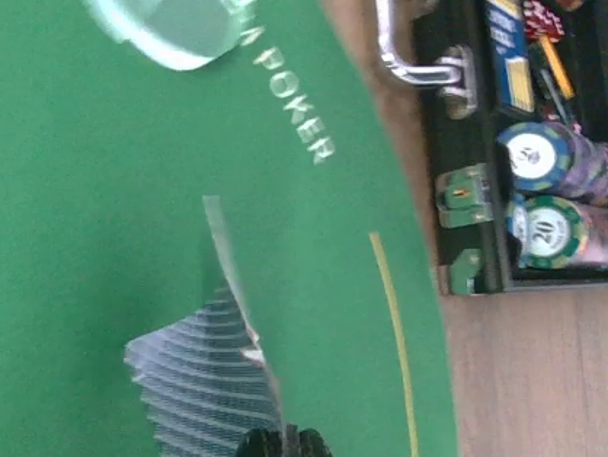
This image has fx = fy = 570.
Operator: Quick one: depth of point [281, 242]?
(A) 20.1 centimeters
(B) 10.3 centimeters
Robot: A
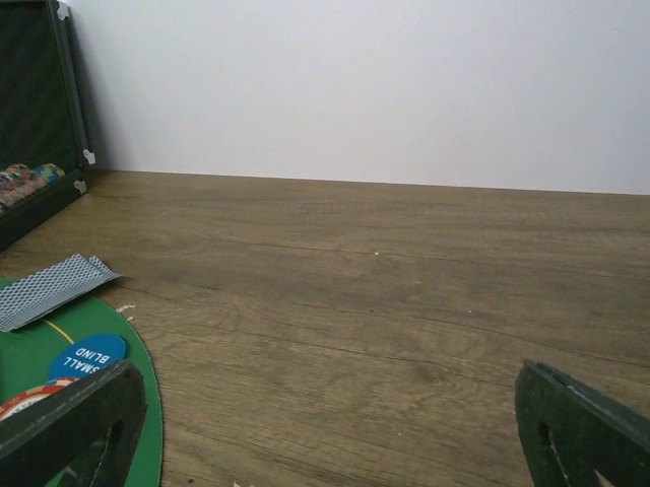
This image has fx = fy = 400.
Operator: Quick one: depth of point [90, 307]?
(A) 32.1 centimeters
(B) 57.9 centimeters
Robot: A
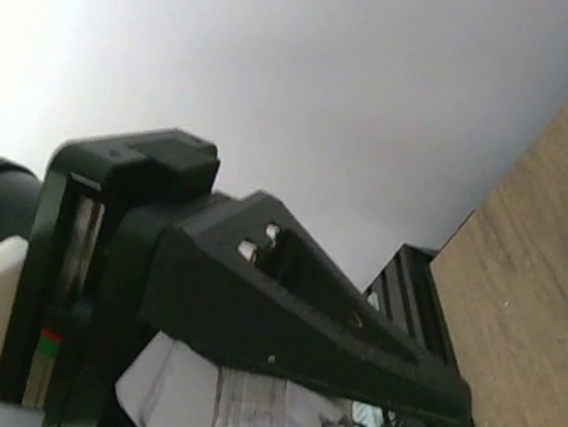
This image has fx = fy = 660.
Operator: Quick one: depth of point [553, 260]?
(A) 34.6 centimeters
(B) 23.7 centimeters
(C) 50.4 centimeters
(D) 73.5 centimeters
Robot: C
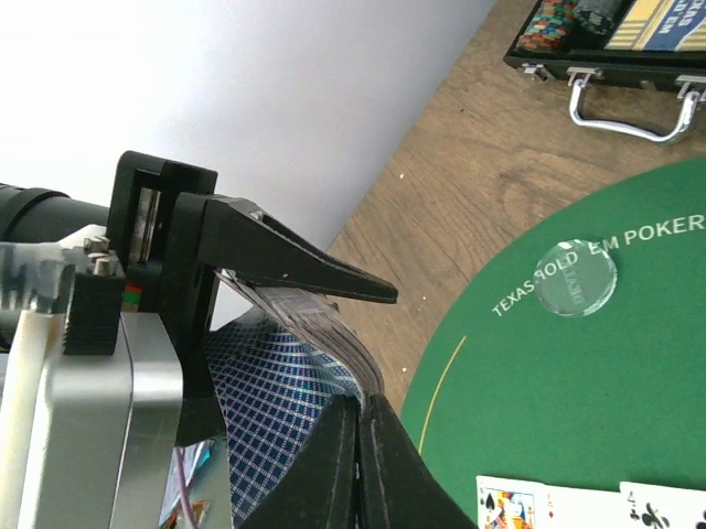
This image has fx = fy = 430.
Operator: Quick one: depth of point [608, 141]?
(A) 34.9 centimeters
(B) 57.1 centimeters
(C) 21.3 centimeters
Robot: A
